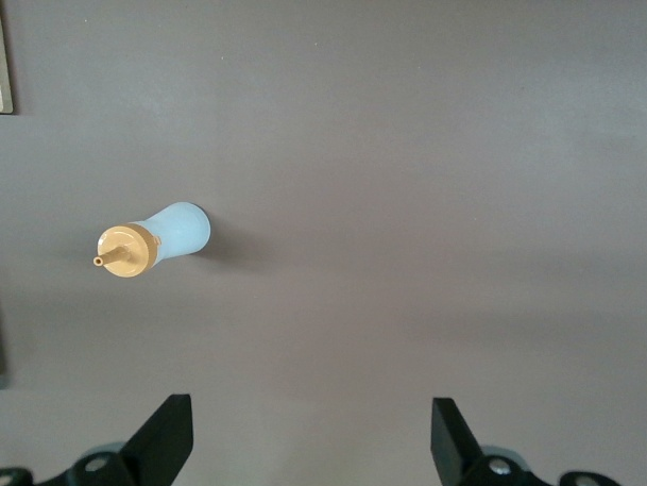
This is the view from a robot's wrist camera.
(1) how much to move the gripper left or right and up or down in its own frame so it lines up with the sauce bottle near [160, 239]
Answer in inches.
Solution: 7.0 inches to the left / 1.8 inches up
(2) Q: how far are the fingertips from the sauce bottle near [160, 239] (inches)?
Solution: 13.1 inches
